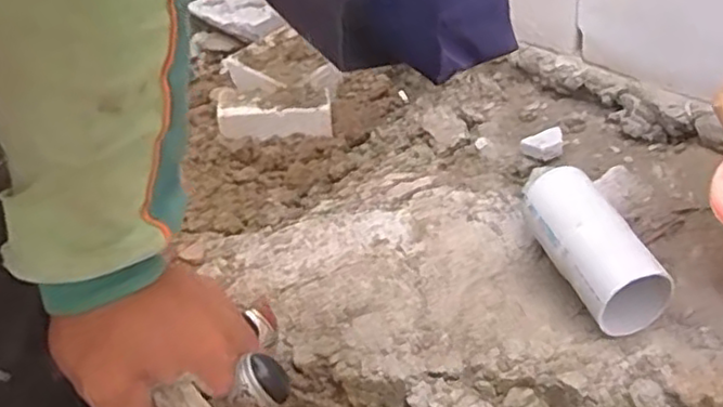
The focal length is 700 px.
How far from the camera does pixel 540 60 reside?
3.574ft

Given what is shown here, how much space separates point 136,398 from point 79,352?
3.8 cm

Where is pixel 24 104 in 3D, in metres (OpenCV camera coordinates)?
(-0.145, -0.043, 0.338)

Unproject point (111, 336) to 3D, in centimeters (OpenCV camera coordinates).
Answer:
(-12.8, 7.0, 39.2)

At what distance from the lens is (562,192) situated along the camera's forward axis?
79.1cm

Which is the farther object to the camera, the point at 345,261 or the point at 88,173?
the point at 345,261

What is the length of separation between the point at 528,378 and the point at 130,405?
1.375 ft

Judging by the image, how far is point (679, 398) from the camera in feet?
2.000

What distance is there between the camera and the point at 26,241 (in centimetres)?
38.6

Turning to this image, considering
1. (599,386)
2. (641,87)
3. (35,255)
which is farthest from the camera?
(641,87)

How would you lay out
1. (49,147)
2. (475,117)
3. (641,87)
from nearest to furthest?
(49,147) → (641,87) → (475,117)

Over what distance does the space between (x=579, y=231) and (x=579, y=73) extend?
39.8 cm

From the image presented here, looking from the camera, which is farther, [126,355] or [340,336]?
[340,336]

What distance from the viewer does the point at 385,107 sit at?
1415 mm

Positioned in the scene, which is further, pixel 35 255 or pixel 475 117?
pixel 475 117

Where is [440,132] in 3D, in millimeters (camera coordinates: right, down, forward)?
(124, -109, 1080)

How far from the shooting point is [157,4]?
0.317 meters

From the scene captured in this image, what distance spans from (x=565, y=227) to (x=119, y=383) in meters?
0.501

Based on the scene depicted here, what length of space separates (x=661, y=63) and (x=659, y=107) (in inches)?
2.50

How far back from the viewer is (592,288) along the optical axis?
0.694 meters

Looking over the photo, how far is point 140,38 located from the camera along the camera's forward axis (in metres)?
0.322

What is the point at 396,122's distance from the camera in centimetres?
138.1

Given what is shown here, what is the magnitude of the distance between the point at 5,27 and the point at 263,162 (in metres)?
0.961
